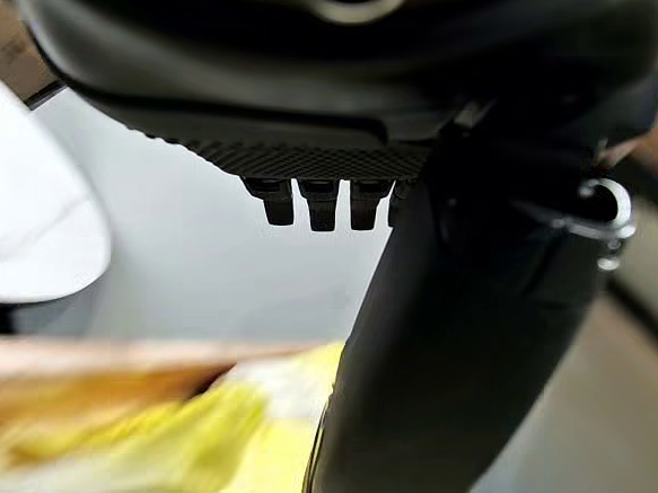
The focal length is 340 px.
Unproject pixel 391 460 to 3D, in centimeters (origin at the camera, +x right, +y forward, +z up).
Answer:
(1.4, 7.2, -4.7)

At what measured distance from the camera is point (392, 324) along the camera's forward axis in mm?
62

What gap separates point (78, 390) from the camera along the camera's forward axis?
0.114 metres

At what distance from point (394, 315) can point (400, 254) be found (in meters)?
0.011

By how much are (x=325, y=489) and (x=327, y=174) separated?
83 mm

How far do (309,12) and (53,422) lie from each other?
0.153m

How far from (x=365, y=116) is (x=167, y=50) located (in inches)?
1.08

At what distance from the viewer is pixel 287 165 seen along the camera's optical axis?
7.9 centimetres

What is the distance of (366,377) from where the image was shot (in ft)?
0.225

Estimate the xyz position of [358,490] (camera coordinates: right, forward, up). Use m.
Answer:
(0.007, 0.081, -0.060)

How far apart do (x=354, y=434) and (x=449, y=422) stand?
0.022 m

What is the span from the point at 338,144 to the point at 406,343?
3.8cm

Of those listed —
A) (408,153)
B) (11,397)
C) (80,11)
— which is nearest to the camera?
(80,11)

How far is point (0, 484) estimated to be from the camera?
0.119 metres

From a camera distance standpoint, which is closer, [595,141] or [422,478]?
[595,141]

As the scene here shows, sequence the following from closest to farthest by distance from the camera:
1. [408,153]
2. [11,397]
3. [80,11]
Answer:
[80,11] < [408,153] < [11,397]

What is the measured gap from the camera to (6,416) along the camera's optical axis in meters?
0.118

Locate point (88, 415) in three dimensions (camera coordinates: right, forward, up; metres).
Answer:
(-0.086, 0.123, -0.061)

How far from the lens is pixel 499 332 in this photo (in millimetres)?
51

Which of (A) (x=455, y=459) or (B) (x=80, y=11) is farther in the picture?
(A) (x=455, y=459)

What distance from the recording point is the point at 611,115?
0.146ft

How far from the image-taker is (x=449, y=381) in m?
0.058

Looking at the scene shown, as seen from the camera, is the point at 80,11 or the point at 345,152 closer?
the point at 80,11
